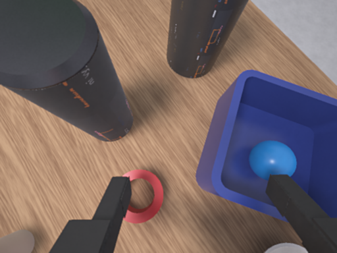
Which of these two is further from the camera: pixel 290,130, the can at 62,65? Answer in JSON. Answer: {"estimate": "pixel 290,130"}
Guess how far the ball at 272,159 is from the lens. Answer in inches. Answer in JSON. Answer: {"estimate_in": 6.2}
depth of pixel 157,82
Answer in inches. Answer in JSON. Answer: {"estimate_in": 8.6}
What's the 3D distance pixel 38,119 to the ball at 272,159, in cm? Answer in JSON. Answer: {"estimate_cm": 25.6}
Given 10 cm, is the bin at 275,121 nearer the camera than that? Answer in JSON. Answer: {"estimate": false}
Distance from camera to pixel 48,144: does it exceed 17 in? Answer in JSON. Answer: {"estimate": false}
